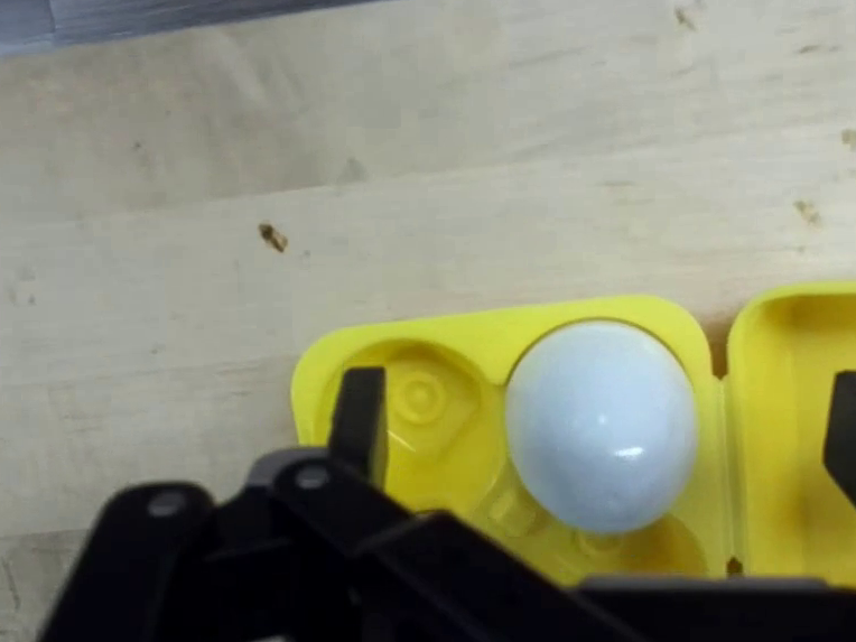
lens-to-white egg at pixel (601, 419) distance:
17.9 cm
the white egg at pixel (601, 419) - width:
4.3 cm
